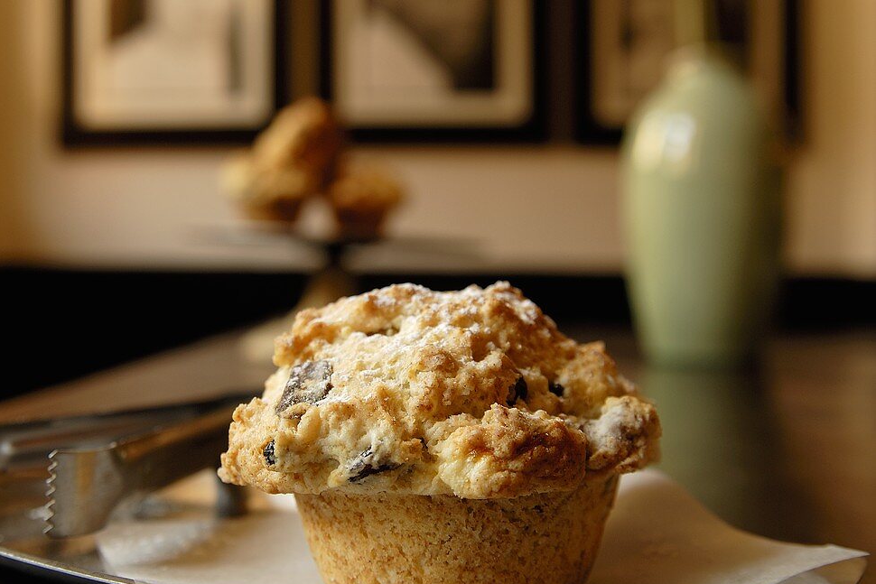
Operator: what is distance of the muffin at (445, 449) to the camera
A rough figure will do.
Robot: 276mm
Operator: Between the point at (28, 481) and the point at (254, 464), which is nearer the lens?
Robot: the point at (254, 464)
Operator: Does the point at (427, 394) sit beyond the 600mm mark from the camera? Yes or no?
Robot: no
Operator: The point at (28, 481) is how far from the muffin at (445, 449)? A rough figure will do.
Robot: 129mm
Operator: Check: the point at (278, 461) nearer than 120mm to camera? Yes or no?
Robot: no
